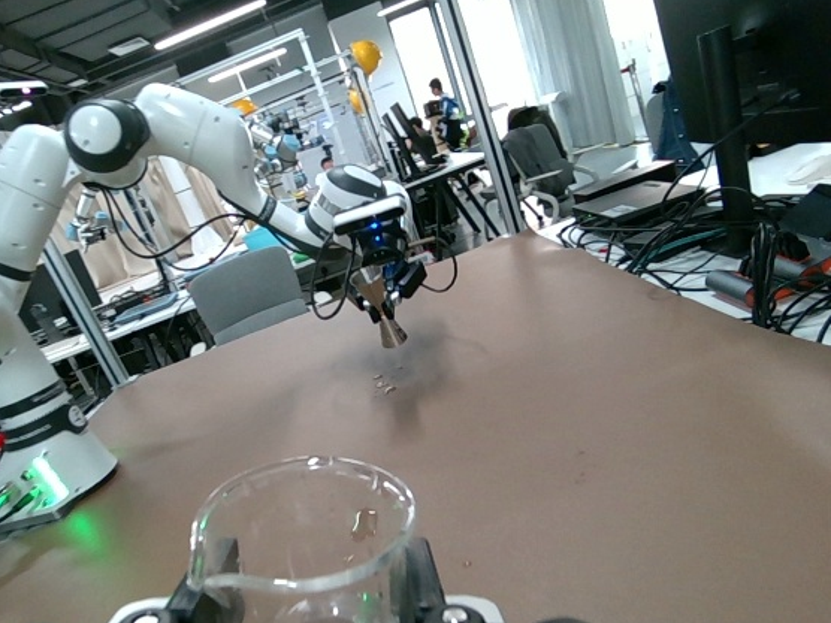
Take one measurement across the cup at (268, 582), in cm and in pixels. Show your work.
Physical span ≈ 5.0 cm
Edge pixels: (189, 582), (405, 582)
Span in the image = 405 − 189 = 216 px
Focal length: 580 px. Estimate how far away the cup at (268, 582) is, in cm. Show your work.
Depth = focal length × physical span / span in the image = 580 × 5.0 / 216 = 13.4 cm
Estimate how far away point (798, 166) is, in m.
1.171
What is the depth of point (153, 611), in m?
0.118
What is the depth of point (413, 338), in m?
1.072
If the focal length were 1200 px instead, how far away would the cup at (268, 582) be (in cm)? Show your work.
Depth = focal length × physical span / span in the image = 1200 × 5.0 / 216 = 27.8 cm
